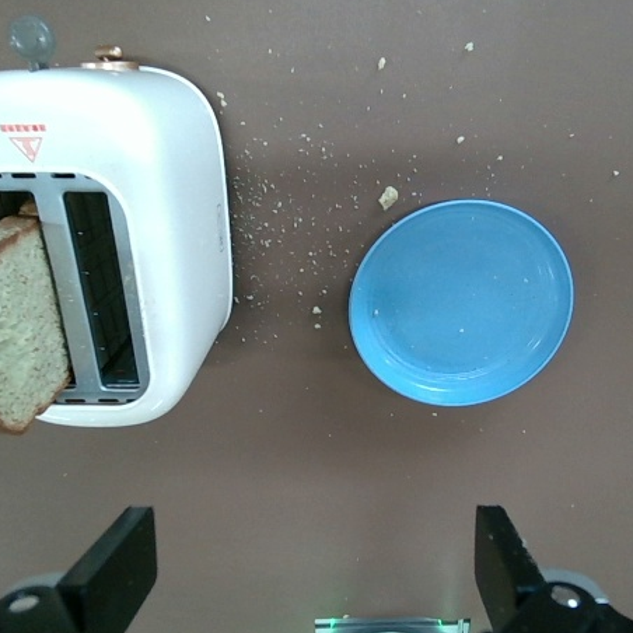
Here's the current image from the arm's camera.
[request] Measuring sideways from the white toaster, which edge of the frame, left or right, could a ruler reach only in the longest distance?
[reply] right
[request] If the white toaster were pushed a little toward the right edge of the frame, would it get farther from the centre?
[reply] no
